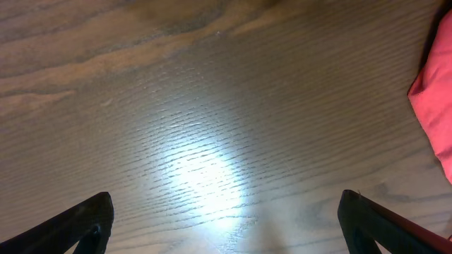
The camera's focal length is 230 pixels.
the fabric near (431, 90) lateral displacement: Right 17.5 cm.
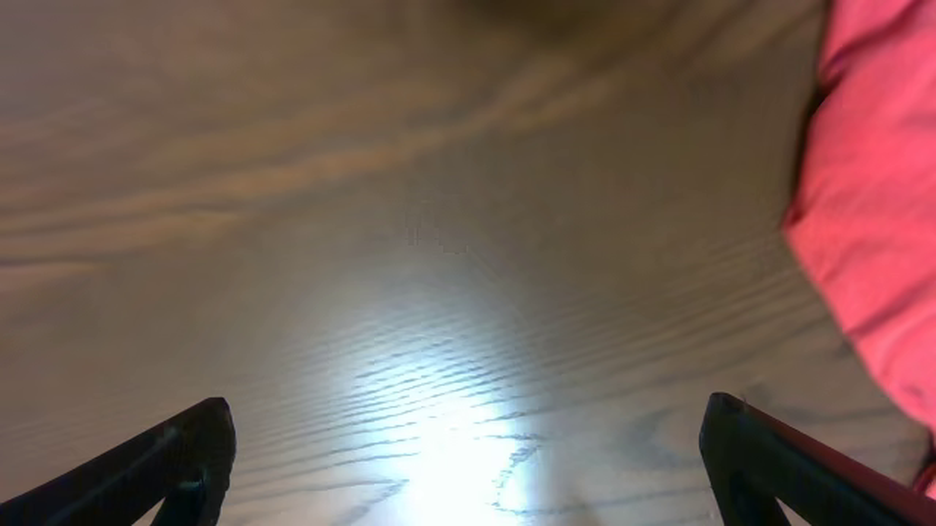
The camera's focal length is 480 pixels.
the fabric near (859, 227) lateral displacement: Right 21.4 cm.
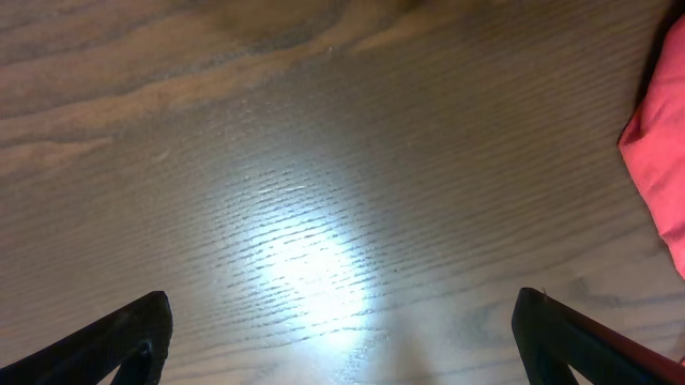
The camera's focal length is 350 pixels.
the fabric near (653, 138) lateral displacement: Right 17.5 cm.
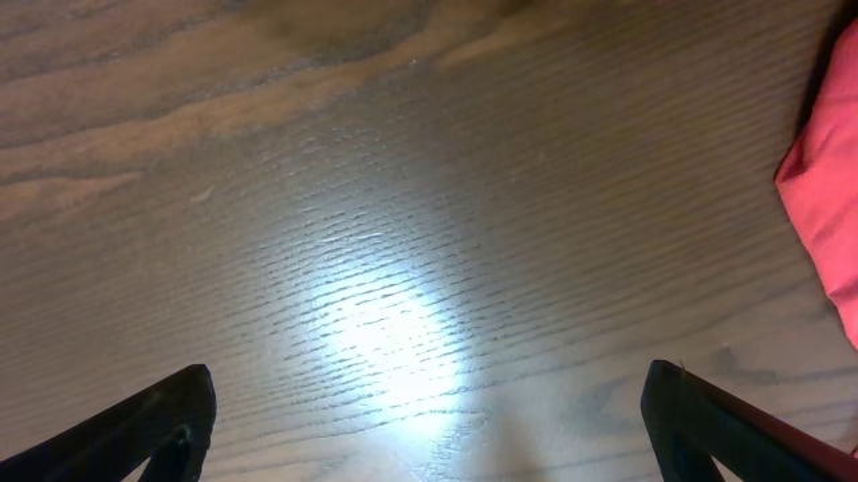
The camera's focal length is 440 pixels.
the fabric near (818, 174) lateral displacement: Right 17.6 cm.
